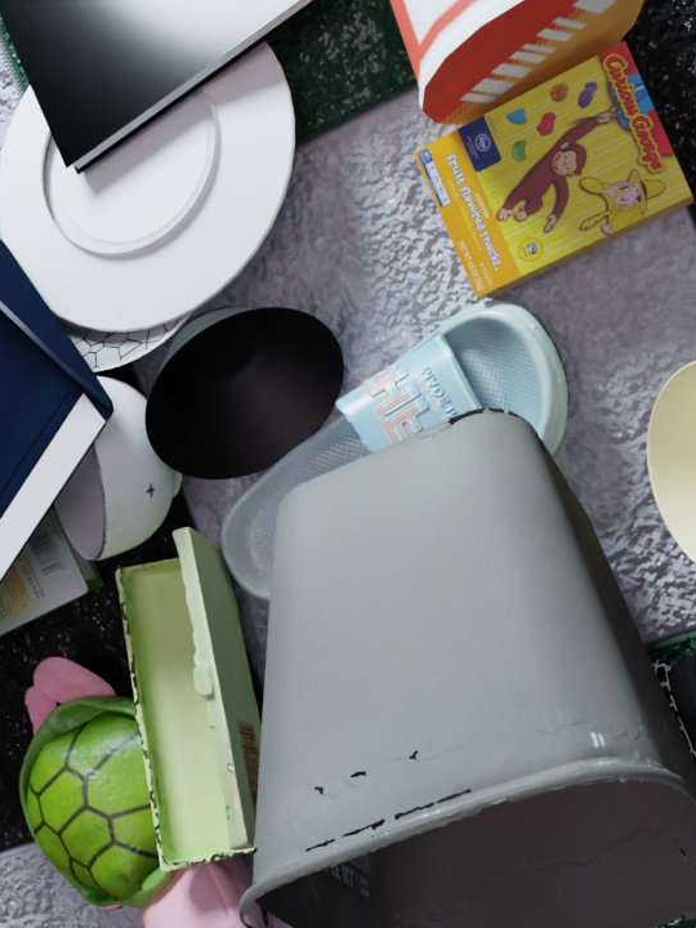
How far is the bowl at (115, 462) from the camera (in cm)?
72.7
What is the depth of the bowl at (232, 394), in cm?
70.3
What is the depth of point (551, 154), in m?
0.636
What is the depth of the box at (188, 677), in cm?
70.6
